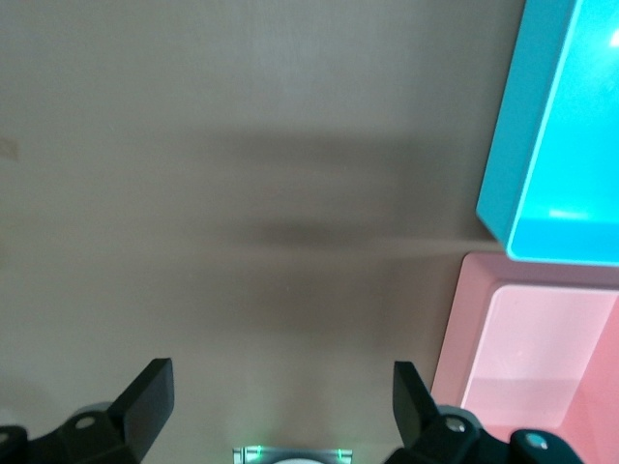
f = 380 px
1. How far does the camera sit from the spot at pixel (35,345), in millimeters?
The depth of the spot at pixel (35,345) is 527 millimeters.
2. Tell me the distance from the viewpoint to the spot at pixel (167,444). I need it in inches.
The spot at pixel (167,444) sits 23.9 inches from the camera.
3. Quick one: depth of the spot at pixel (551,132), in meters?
Seen from the camera, the spot at pixel (551,132) lies at a depth of 0.416 meters.
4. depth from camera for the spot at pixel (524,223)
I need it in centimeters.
From the viewpoint of this photo, the spot at pixel (524,223) is 44.2 centimeters away.
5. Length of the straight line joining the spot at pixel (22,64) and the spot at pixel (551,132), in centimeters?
The spot at pixel (22,64) and the spot at pixel (551,132) sit about 57.4 centimeters from each other.
